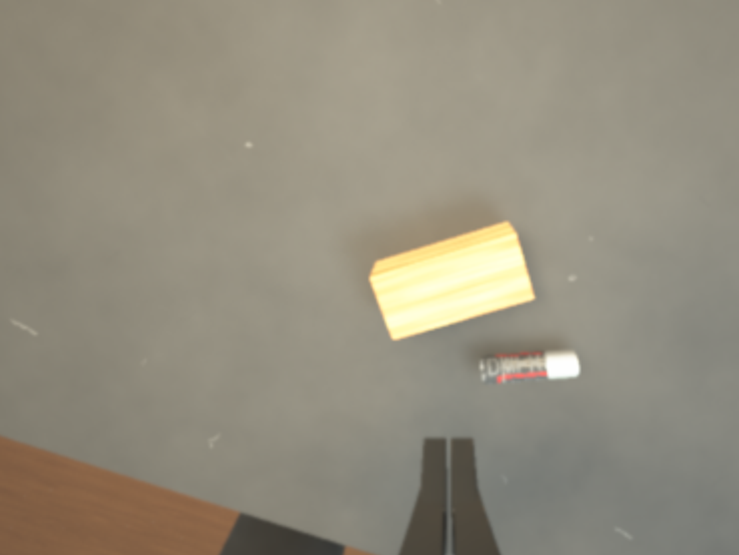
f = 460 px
If I'm looking through this camera, how far away is the battery near [529, 365]?
Options: 23.7cm | 12.4cm
Answer: 23.7cm
If I'm looking through this camera, how far away is the block near [451, 281]?
Options: 10.0cm | 21.7cm
Answer: 21.7cm
If I'm looking through this camera, how far away is point [525, 553]?
Options: 48.6cm | 29.6cm
Answer: 29.6cm
If I'm looking through this camera, how far away is point [205, 289]?
Options: 13.5cm | 51.3cm | 26.3cm | 100.0cm
Answer: 26.3cm
If I'm looking through this camera, how far away is point [227, 481]?
Options: 15.3cm | 30.5cm
Answer: 30.5cm
If I'm looking through this camera, how far away is point [191, 291]?
Options: 26.5cm | 56.7cm
Answer: 26.5cm
how far away is point [201, 269] from the camera in this shot
Options: 26.0cm | 17.0cm
Answer: 26.0cm
How far from the camera would you say point [435, 133] is?
Options: 60.9cm | 43.2cm | 21.7cm | 30.6cm
Answer: 21.7cm
